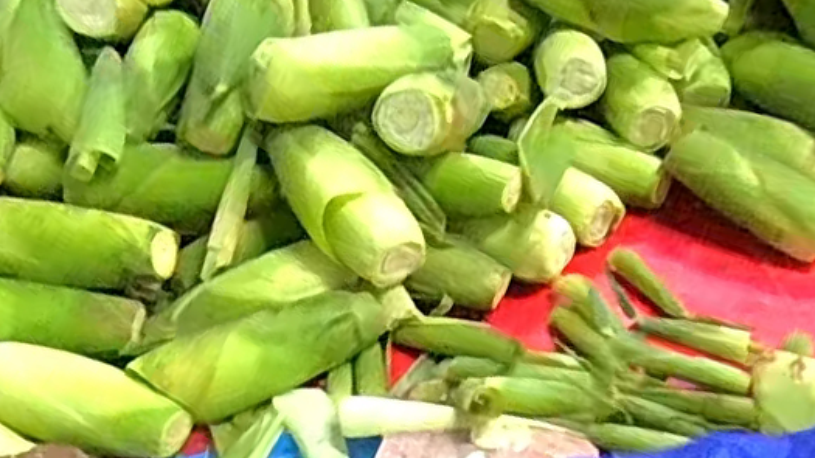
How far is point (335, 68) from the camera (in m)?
0.774
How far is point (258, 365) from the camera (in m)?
0.710
